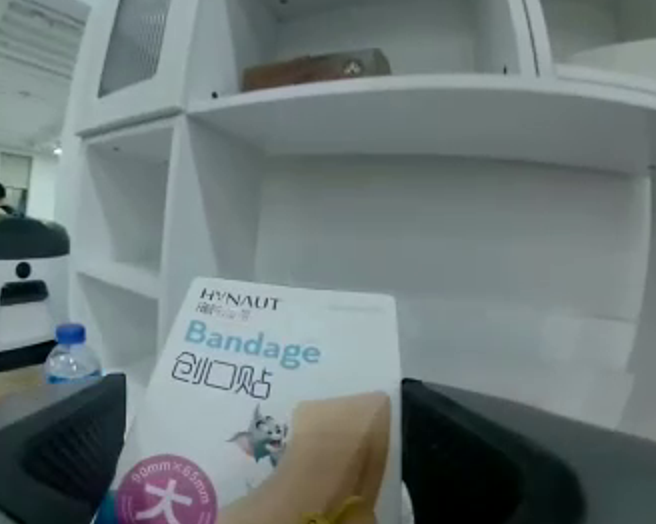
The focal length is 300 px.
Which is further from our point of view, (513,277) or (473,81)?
(513,277)

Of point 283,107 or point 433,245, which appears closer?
point 283,107

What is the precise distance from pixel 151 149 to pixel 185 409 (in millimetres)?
540

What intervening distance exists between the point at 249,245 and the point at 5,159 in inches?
230.18

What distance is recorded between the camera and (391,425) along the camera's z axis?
0.288 feet

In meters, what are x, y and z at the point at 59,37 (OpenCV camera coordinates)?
(-2.008, -1.722, 1.336)

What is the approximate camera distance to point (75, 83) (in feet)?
3.543

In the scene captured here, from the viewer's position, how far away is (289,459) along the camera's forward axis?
7.8 centimetres

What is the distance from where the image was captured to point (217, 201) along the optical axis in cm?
43.3

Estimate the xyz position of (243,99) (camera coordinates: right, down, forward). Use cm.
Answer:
(-9.5, -19.2, 31.1)

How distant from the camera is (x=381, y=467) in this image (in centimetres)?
8.3

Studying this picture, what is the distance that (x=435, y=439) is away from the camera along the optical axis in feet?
0.255

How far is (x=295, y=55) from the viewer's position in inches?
20.94

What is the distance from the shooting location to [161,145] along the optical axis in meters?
0.440

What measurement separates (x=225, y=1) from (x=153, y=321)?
69.4cm

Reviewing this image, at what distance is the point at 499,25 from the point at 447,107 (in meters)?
0.130

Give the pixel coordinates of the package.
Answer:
(265, 495)
